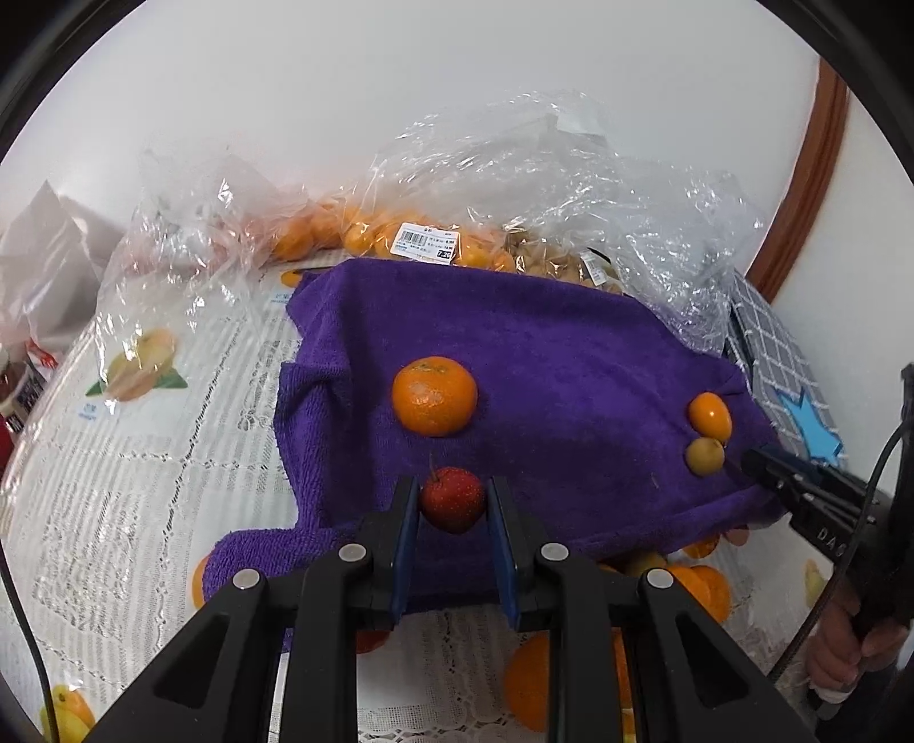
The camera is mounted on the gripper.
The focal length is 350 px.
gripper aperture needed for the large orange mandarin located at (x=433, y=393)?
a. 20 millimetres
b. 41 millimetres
b
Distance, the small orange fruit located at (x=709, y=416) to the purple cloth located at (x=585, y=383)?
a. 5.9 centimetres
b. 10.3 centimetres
b
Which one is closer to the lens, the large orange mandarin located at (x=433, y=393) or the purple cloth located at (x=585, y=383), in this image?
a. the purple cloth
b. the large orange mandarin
b
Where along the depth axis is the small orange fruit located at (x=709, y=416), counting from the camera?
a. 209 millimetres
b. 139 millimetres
a
